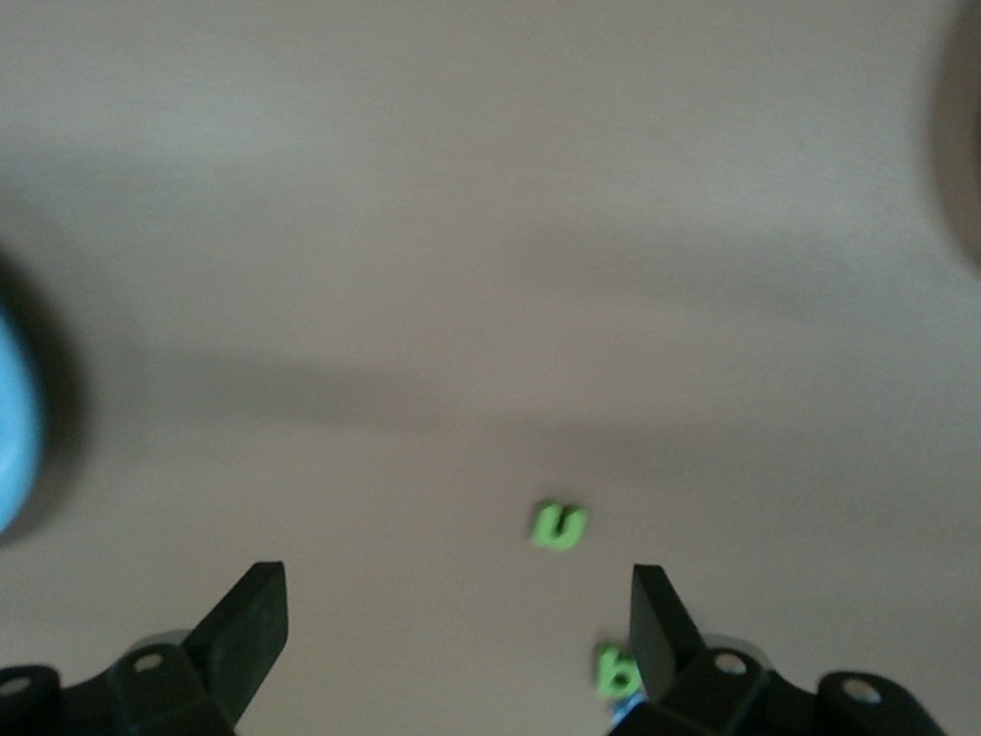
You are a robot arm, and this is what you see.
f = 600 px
[request] What distance along the pointing axis separates the jaws from the blue plate at [22, 413]?
[reply] 11.6 cm
[request] For alignment with the blue plate at [22, 413], what lateral step should the arm take?
[reply] left 21.3 cm
[request] Where is the blue plate at [22, 413] vertically relative to where my hand is pointing, in the wrist camera image?
[reply] up 3.4 cm
